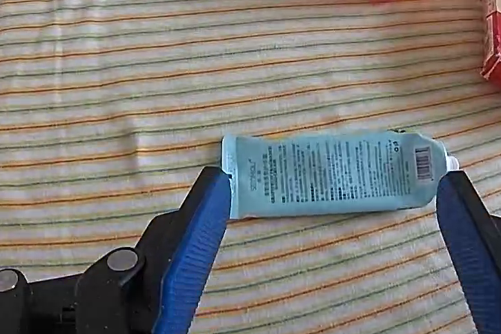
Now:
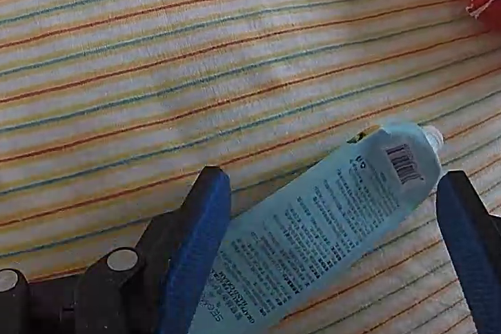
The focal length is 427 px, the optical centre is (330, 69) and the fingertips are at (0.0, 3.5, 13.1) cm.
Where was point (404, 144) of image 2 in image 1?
[426, 146]
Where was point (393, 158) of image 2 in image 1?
[418, 156]
